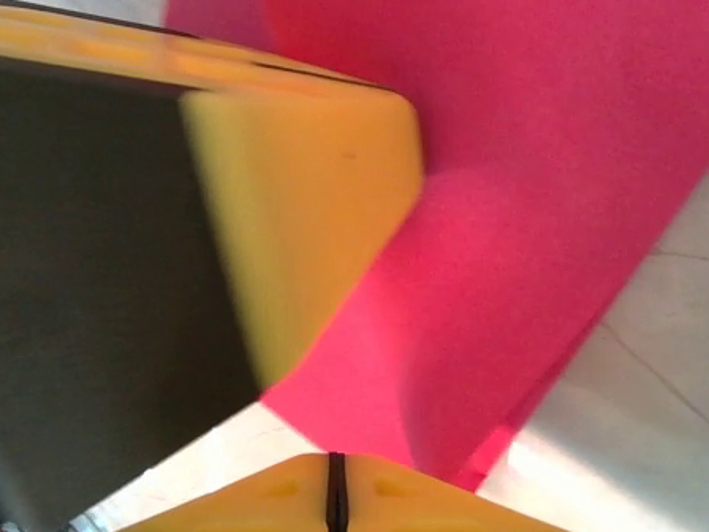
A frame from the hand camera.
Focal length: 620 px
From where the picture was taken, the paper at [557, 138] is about seventy-nine millimetres away.
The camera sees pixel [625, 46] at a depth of seventy millimetres.
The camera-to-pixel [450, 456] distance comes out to one hundred twelve millimetres.
